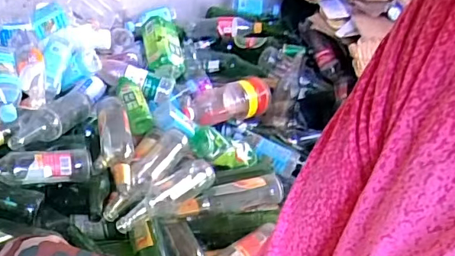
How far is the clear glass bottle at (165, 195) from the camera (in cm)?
100.2
